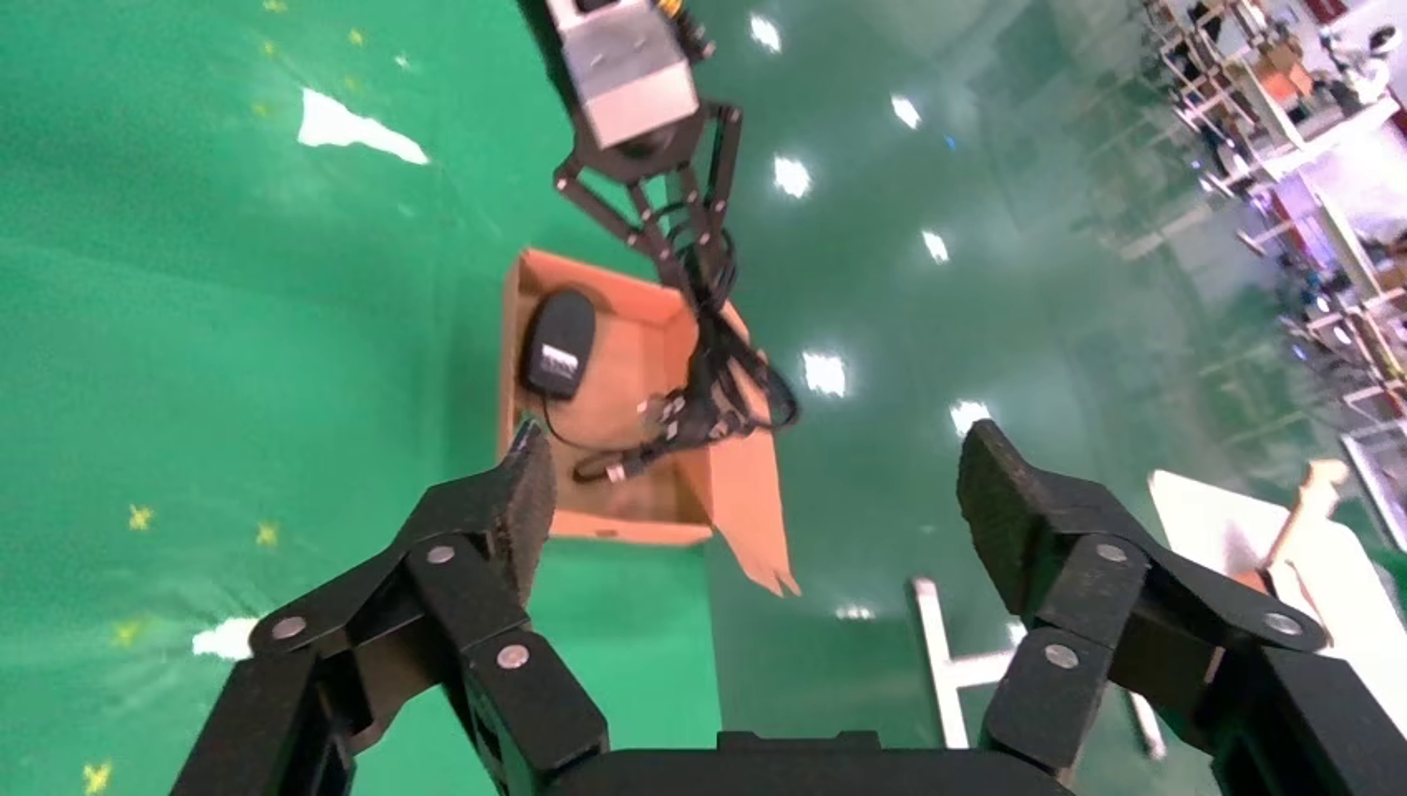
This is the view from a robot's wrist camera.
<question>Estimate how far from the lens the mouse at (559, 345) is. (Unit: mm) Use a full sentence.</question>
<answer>The distance from the camera to the mouse at (559, 345) is 647 mm.</answer>
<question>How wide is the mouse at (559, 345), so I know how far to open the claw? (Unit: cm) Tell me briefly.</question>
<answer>The width of the mouse at (559, 345) is 6.0 cm.</answer>
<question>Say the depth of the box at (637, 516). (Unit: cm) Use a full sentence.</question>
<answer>The box at (637, 516) lies at roughly 66.9 cm from the camera.</answer>
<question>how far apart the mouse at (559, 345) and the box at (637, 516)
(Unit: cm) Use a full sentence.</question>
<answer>The segment joining the mouse at (559, 345) and the box at (637, 516) has a length of 17.1 cm.</answer>
